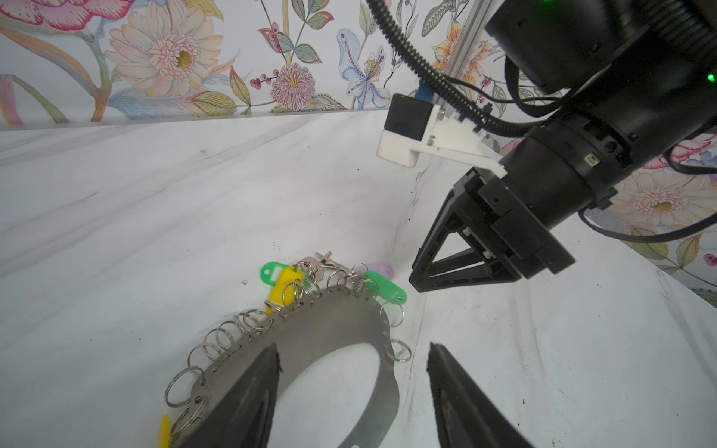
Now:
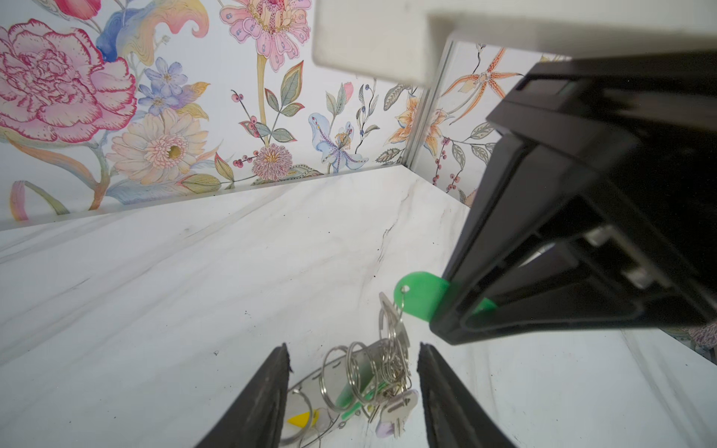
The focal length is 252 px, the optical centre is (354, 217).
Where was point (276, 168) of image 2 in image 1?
[297, 95]
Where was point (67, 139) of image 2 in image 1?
[56, 24]
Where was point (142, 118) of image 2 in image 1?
[145, 8]
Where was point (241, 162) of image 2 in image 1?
[259, 83]
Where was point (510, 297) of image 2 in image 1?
moved
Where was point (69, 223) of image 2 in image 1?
[69, 131]
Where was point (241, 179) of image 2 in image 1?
[258, 104]
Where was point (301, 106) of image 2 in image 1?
[331, 18]
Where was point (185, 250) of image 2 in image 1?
[202, 173]
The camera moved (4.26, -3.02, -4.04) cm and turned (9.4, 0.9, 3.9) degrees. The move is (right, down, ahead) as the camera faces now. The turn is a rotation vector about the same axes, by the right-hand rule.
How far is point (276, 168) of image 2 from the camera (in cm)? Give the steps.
In image 1: (297, 95)
Lens distortion: small, but non-square pixels can throw off triangulation
Estimated depth ≈ 57.0 cm
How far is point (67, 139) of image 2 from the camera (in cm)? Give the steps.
In image 1: (56, 24)
Lens distortion: small, but non-square pixels can throw off triangulation
Estimated depth ≈ 34.3 cm
